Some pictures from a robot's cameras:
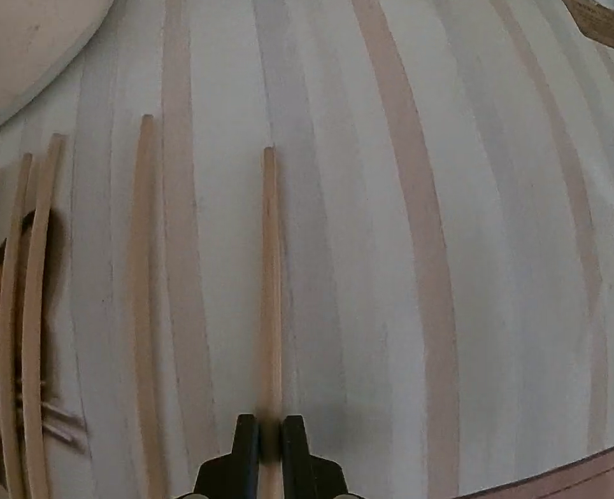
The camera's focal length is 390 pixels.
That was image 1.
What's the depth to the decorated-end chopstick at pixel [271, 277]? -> 12.8 centimetres.
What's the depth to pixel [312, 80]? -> 14.5 centimetres.
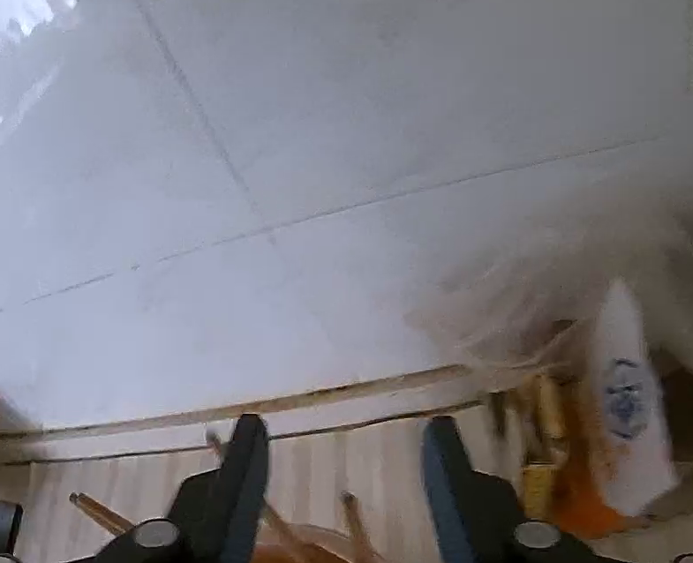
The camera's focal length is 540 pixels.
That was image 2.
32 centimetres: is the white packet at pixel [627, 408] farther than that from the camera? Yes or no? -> No.
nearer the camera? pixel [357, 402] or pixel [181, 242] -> Pixel [181, 242].
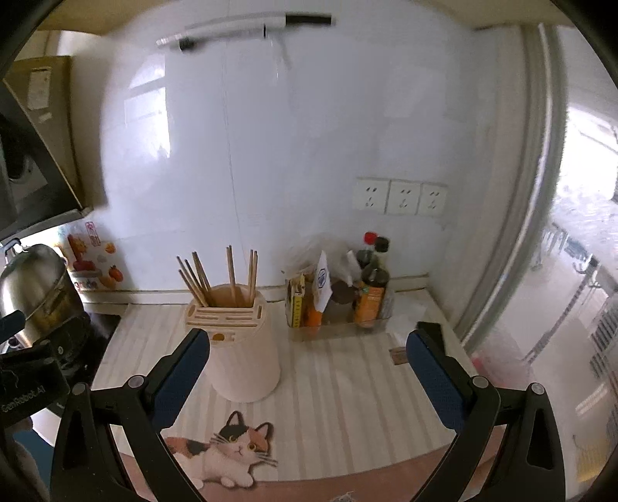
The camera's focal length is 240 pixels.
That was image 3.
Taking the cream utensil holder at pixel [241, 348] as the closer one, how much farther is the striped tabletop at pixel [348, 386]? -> 12.4 centimetres.
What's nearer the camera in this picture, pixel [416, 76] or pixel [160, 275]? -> Pixel [416, 76].
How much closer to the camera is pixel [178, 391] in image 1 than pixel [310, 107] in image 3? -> 28.4 centimetres.
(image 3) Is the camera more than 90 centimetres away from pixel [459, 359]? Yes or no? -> No.
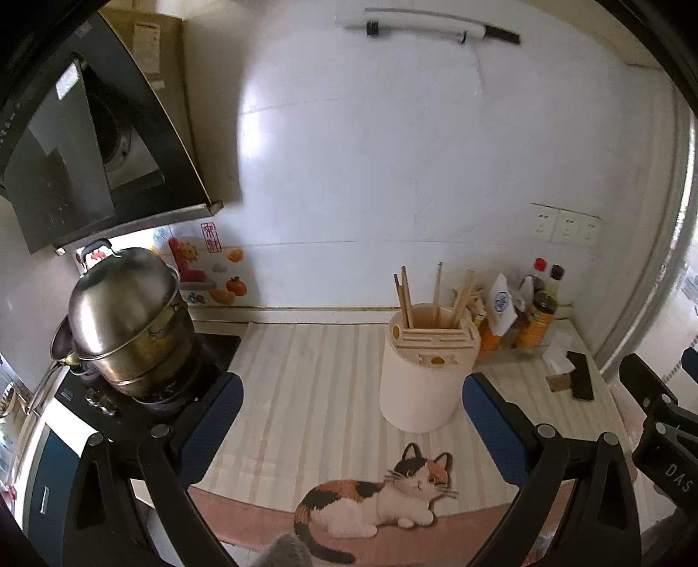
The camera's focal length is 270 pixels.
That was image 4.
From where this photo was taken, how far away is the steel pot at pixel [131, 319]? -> 35.3 centimetres.
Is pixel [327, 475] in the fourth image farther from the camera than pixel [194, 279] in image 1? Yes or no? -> Yes.
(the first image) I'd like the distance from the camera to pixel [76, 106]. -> 13.9 centimetres.
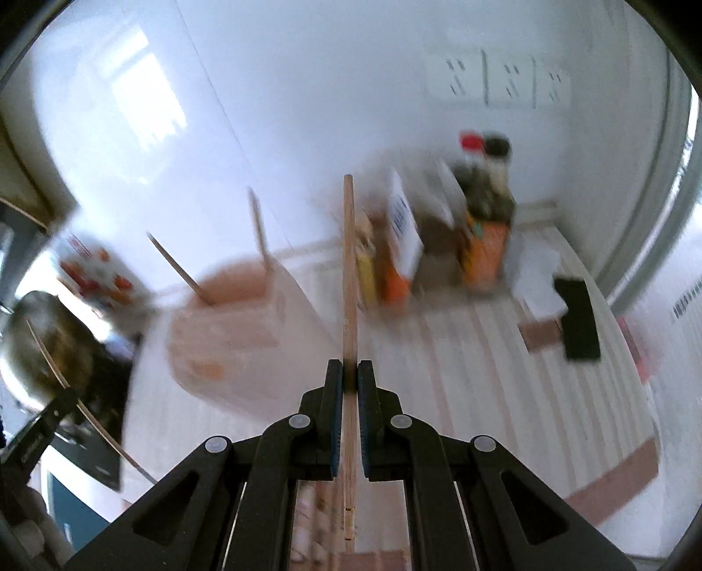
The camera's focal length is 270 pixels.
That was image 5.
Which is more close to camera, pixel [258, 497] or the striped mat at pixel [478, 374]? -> Pixel [258, 497].
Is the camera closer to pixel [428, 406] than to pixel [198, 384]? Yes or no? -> No.
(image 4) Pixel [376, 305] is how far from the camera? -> 66.8 centimetres.
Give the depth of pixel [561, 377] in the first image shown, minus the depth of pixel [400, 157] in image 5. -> -21.8 centimetres.
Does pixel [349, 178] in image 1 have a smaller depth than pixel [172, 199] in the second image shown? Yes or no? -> Yes.
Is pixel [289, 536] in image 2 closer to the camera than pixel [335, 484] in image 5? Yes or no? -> Yes.
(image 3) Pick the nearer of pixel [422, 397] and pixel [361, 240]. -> Pixel [422, 397].
